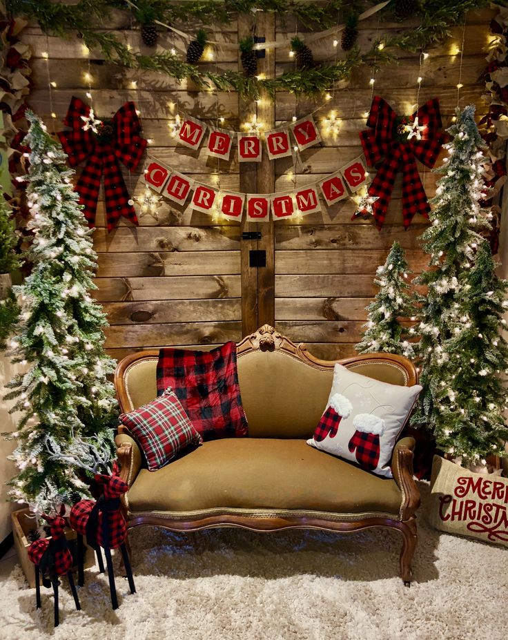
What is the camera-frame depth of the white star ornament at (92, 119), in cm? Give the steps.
Edge pixels: (81, 115), (97, 133)
Real span parallel to the image plane ≈ 16.1 cm
Span in the image = √((97 − 81)² + (133 − 115)²) = 24 px
Focal length ≈ 420 px
Distance from the camera = focal length × real span / span in the image = 420 × 16.1 / 24 = 281.8 cm
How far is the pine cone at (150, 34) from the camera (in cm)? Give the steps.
Edge pixels: (149, 24), (149, 48)
Real span parallel to the image plane ≈ 15.4 cm
Span in the image = 48 − 24 = 24 px
Distance from the camera = focal length × real span / span in the image = 420 × 15.4 / 24 = 269.5 cm
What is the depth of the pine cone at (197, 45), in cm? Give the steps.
Edge pixels: (202, 30), (190, 64)
Real span parallel to the image plane ≈ 23.5 cm
Span in the image = √((202 − 190)² + (64 − 30)²) = 36 px
Distance from the camera = focal length × real span / span in the image = 420 × 23.5 / 36 = 274.2 cm
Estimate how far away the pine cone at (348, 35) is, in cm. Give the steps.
Edge pixels: (354, 13), (347, 51)
Real span parallel to the image plane ≈ 25.0 cm
Span in the image = √((354 − 347)² + (51 − 13)²) = 39 px
Distance from the camera = focal length × real span / span in the image = 420 × 25.0 / 39 = 269.2 cm
